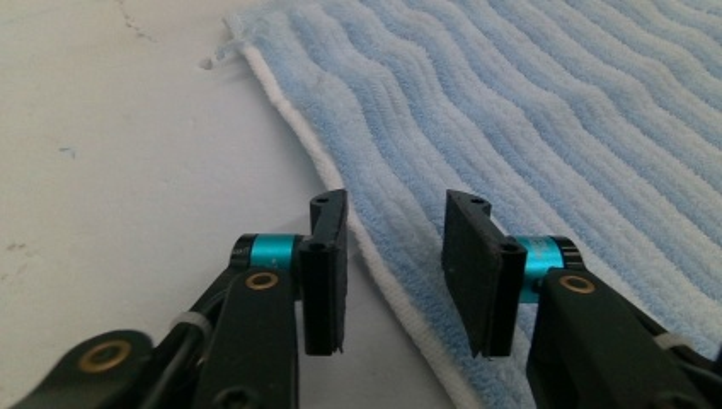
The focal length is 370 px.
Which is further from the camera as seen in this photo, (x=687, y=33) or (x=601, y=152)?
(x=687, y=33)

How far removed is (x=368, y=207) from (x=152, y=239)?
0.066m

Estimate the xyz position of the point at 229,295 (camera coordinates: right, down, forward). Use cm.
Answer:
(-2.3, 1.6, 6.4)

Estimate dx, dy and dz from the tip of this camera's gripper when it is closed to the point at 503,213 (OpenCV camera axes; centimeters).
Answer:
(3.5, -0.3, 0.5)

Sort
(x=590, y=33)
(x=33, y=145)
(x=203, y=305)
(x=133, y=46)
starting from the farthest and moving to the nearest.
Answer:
(x=590, y=33) → (x=133, y=46) → (x=33, y=145) → (x=203, y=305)

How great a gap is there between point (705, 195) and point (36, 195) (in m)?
0.225

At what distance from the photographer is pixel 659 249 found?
11.7cm

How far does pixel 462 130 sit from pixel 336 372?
0.094 metres

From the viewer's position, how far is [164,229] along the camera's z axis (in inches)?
4.41

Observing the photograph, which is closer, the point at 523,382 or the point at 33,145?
the point at 523,382

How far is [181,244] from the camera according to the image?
0.110 m

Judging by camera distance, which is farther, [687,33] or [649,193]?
[687,33]

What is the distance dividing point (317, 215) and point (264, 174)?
0.045 metres

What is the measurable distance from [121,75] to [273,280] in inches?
4.98

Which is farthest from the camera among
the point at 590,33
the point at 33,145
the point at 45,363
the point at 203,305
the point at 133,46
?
the point at 590,33

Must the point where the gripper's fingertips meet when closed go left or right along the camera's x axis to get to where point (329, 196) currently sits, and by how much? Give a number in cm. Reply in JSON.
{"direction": "left", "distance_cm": 1.8}

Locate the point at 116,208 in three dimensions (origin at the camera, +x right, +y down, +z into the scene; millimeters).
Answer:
(-76, 2, 115)

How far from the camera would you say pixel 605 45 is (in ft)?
0.560

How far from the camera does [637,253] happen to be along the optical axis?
11.6 cm

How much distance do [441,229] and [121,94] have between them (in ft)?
0.423

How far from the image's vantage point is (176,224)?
0.371 feet

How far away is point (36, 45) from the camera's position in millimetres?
152

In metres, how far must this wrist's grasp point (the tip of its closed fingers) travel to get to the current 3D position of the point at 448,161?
0.035

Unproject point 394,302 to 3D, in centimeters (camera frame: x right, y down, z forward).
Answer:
(1.0, 2.8, 10.3)

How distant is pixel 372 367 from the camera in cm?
9.5

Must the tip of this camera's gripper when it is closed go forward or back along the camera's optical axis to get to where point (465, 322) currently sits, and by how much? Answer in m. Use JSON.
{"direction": "back", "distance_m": 0.033}

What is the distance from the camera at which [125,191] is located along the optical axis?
118mm
